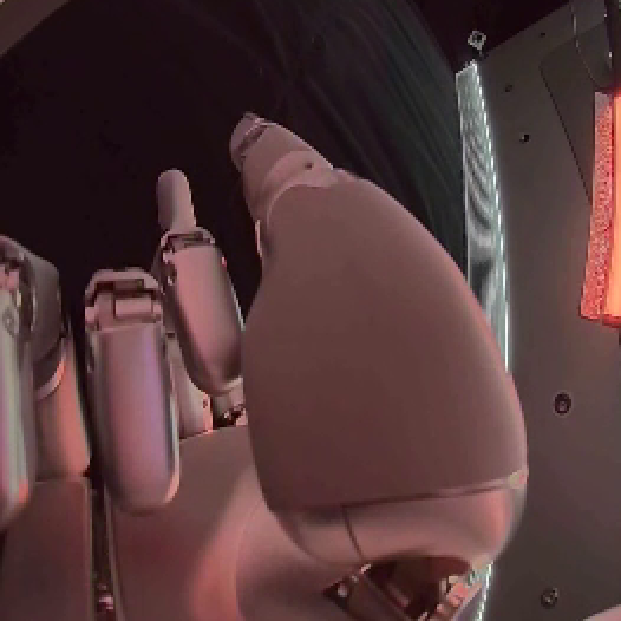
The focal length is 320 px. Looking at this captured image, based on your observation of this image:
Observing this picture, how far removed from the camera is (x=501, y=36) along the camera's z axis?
2456 mm

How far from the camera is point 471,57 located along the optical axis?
2.731 meters

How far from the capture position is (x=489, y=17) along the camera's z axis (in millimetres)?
2347

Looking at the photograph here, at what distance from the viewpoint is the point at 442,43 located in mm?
2669

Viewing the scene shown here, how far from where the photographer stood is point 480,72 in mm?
2630

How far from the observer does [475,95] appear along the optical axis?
2601 millimetres

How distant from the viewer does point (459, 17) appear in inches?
95.57

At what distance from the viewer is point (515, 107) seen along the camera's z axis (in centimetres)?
218.0
